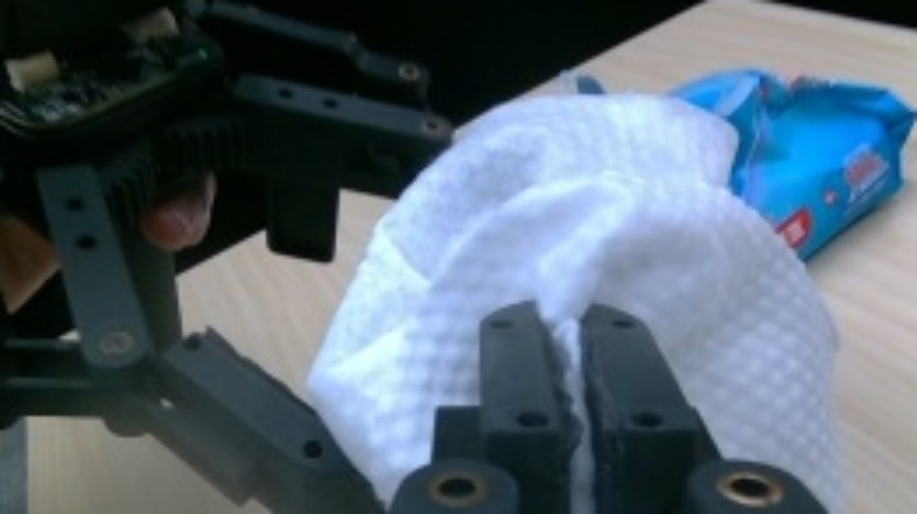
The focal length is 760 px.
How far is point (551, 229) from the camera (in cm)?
11.2
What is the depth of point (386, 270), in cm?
12.0
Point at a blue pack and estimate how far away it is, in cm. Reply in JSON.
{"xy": [799, 141], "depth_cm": 35.1}
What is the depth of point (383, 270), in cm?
12.1
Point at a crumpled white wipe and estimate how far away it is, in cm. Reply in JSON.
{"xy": [572, 201], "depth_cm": 11.3}
